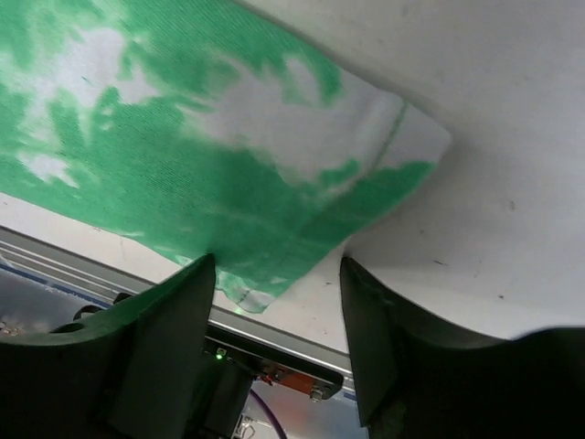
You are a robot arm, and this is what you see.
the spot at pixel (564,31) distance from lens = 62 millimeters
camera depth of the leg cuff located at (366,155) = 97 millimeters
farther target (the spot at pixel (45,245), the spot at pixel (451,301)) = The spot at pixel (45,245)
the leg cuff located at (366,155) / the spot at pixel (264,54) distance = 37 millimeters
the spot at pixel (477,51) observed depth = 69 millimeters
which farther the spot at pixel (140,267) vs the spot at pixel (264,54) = The spot at pixel (140,267)
